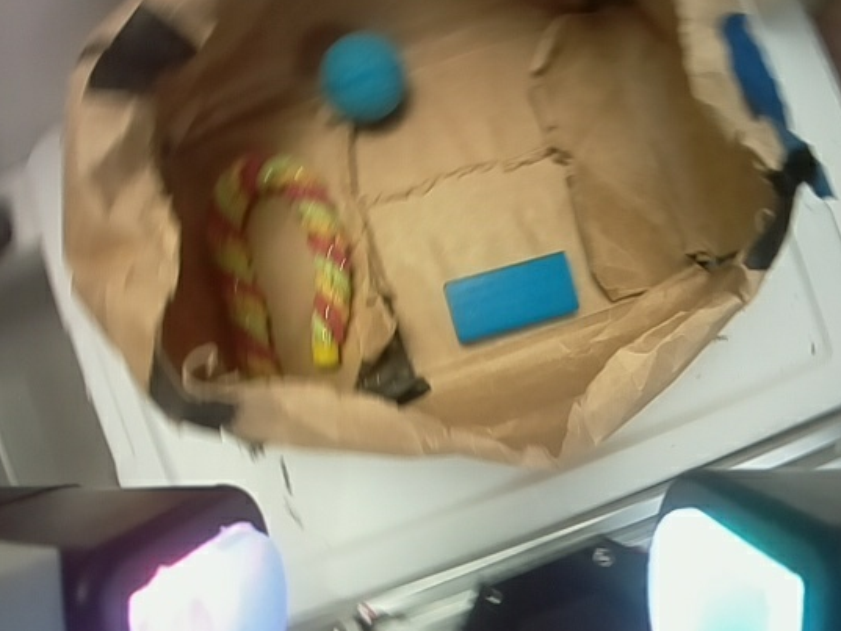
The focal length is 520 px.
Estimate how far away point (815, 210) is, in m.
0.275
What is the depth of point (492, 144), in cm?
27.2
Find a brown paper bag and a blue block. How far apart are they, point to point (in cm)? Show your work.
Brown paper bag: at (577, 124), depth ≈ 27.0 cm
Blue block: at (519, 296), depth ≈ 25.6 cm
Gap across the image ≈ 9.8 cm
Depth gap = 27.0 - 25.6 = 1.4 cm
Distance = √(gap across the image² + depth gap²) = √(9.8² + 1.4²) = 9.9 cm
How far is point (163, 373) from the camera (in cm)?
14.6
